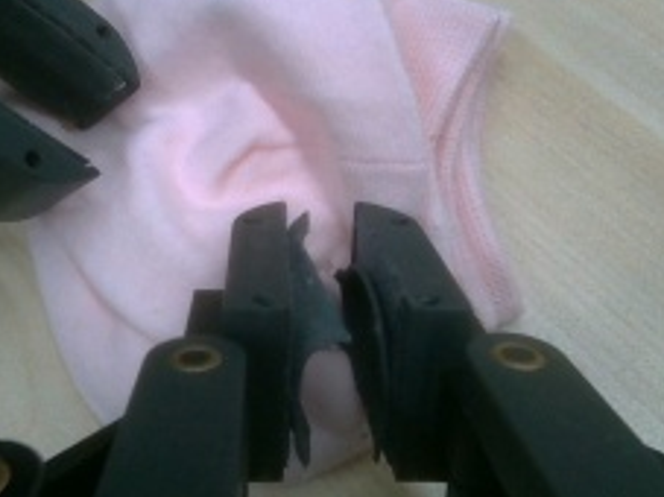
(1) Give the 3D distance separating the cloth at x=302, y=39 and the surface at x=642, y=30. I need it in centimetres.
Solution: 7.9
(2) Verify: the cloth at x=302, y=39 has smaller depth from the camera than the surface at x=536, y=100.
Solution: Yes
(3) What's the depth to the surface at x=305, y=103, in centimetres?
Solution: 9.8
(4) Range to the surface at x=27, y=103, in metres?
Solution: 0.131
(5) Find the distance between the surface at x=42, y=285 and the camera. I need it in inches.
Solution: 4.8
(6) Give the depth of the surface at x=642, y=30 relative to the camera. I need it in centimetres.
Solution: 13.6
